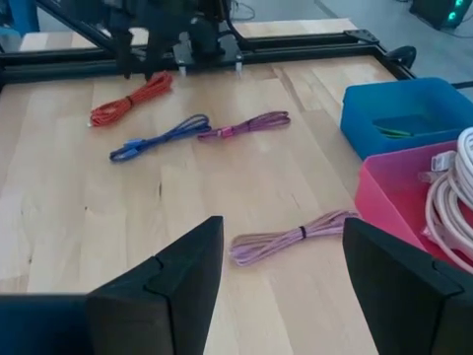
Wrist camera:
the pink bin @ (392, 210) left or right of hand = right
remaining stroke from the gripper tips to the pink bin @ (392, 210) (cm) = 20.4
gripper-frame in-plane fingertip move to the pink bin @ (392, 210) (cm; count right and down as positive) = 13.0, 9.6
